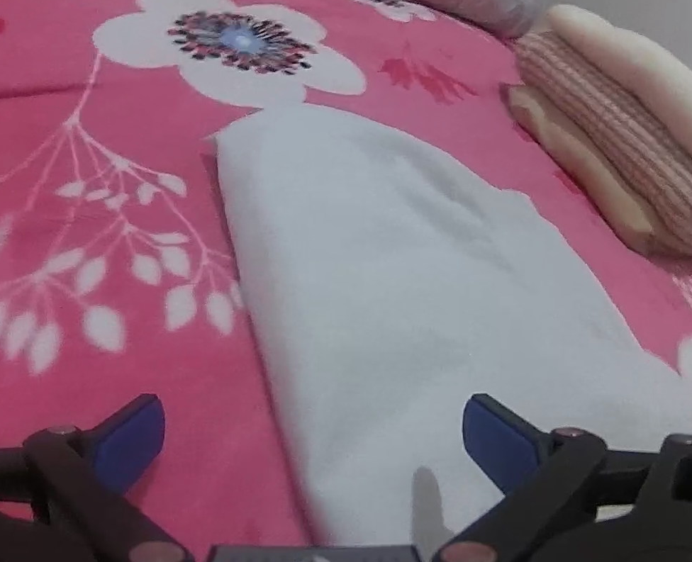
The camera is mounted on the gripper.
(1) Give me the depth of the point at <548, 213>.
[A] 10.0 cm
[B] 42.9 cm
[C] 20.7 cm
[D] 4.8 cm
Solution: [B] 42.9 cm
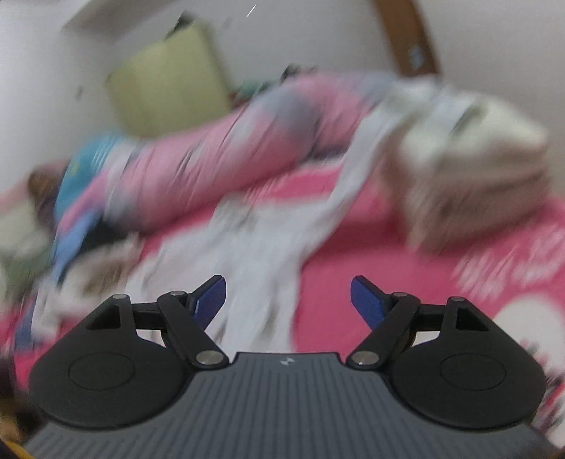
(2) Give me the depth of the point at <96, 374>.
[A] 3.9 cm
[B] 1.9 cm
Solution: [A] 3.9 cm
